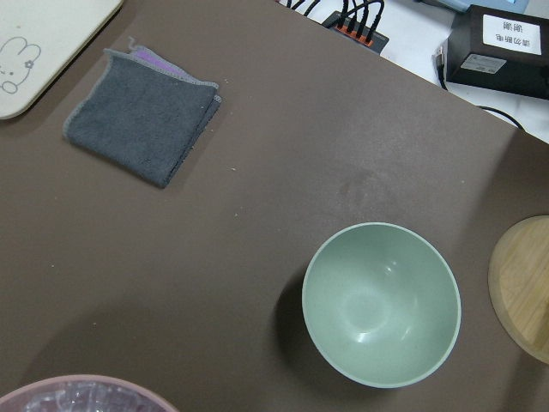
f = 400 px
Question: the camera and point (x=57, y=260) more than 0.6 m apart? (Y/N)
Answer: N

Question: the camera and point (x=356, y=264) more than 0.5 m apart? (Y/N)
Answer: N

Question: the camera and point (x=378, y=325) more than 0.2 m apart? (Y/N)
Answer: Y

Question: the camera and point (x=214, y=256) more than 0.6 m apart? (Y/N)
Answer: N

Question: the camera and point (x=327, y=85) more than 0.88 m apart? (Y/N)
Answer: N

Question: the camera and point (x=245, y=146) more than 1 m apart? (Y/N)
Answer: N

